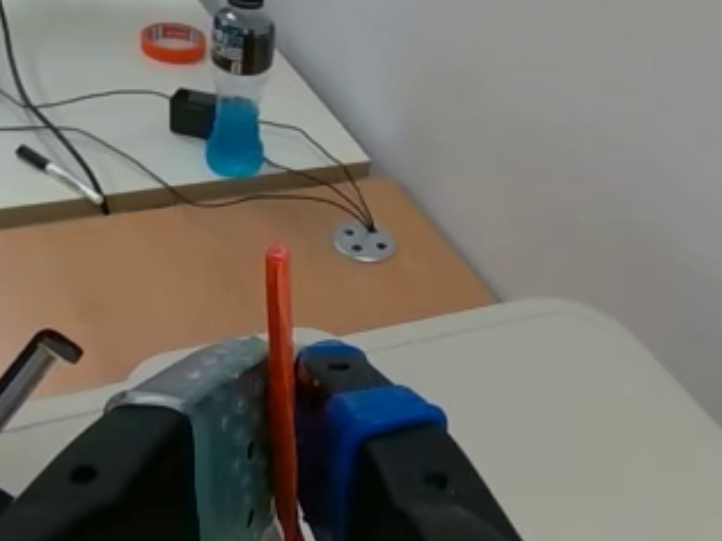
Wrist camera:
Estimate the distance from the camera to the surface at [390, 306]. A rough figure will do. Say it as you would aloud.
Nine hundred fifty-four millimetres
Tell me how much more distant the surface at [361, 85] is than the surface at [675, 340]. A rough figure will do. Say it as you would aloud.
Four hundred twenty millimetres
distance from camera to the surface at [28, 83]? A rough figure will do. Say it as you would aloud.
One thousand one hundred eighty millimetres
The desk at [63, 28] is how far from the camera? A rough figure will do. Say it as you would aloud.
One thousand three hundred fourteen millimetres
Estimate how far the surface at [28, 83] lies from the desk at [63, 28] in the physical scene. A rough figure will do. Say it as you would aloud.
One hundred seventy millimetres
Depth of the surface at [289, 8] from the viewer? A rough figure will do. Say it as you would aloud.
One thousand three hundred forty-three millimetres
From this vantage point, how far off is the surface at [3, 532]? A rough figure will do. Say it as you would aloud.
Seventy-seven millimetres
